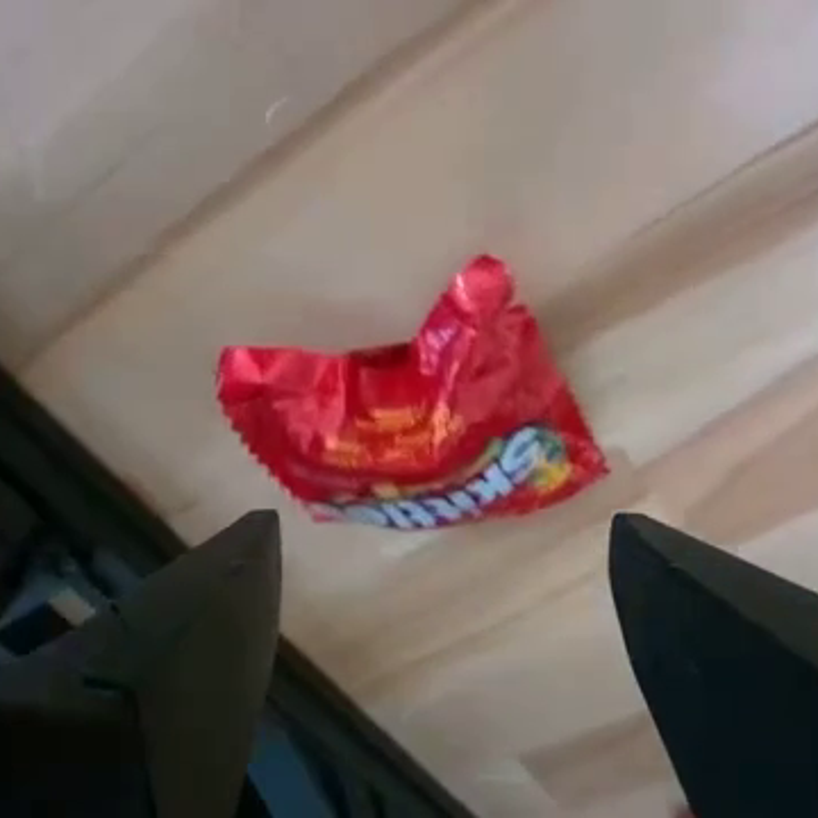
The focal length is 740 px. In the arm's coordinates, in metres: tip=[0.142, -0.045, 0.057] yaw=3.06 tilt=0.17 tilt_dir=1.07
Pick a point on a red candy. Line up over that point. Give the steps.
Red candy: pixel (410, 421)
Where the gripper would land: (448, 402)
Offset right in the picture ≈ -0.008 m
Offset up in the picture ≈ -0.006 m
Picture right, in the arm's axes = (cos(yaw), sin(yaw)) = (cos(3.06), sin(3.06)) = (-0.997, 0.082)
Picture up, in the arm's axes = (-sin(yaw), cos(yaw)) = (-0.082, -0.997)
Move = offset right · picture right + offset up · picture up = -0.008 · (-0.997, 0.082) + (-0.006) · (-0.082, -0.997) = (0.008, 0.005) m
Target = tip + move = (0.142, -0.045) + (0.008, 0.005) = (0.150, -0.040) m
Length of the move = √(0.008² + 0.005²) = 0.009 m
Lined up already (within 0.02 m)? 0.009 < 0.02, so yes
